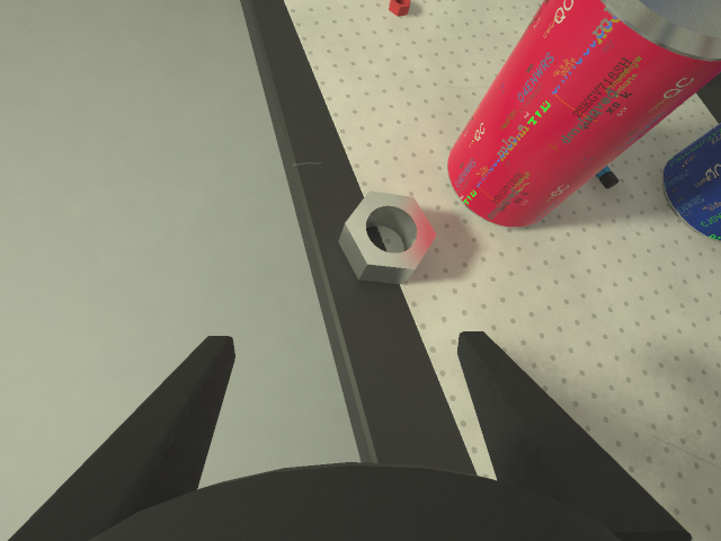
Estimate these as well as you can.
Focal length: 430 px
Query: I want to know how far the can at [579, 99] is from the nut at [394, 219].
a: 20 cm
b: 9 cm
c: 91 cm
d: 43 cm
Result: b: 9 cm
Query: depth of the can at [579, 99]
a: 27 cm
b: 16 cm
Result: b: 16 cm
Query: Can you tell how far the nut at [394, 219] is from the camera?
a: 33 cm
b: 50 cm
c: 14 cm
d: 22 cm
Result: d: 22 cm
